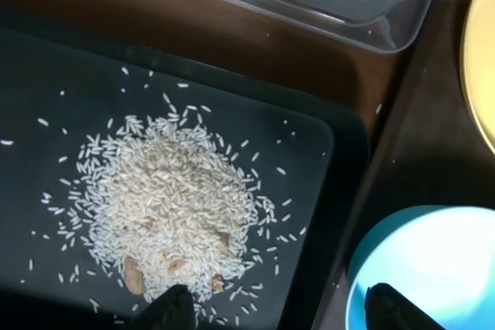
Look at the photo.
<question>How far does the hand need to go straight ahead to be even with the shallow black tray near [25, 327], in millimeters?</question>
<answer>Around 91 millimeters to go.</answer>
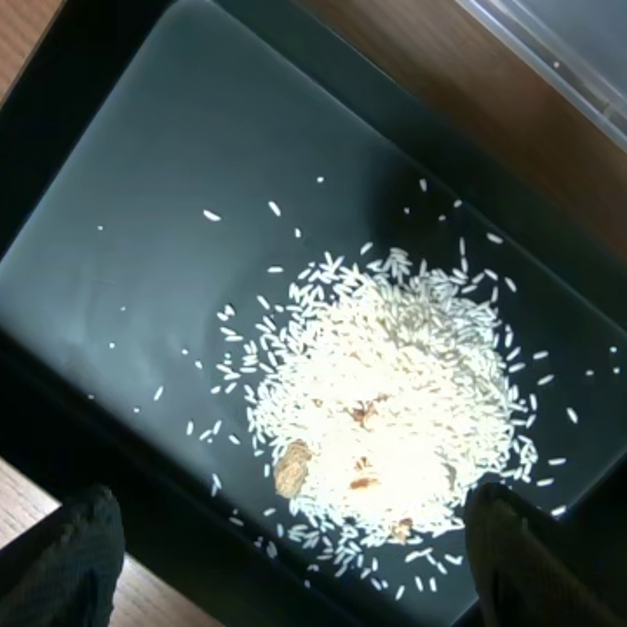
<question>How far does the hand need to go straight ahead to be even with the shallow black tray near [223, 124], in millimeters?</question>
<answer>Around 154 millimeters to go.</answer>
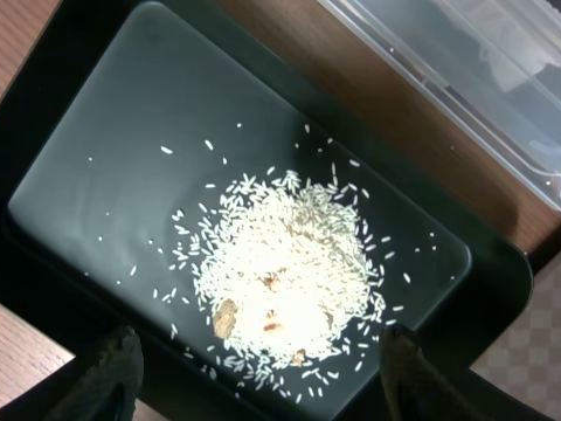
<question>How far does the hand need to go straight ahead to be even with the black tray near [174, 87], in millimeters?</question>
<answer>Around 152 millimeters to go.</answer>
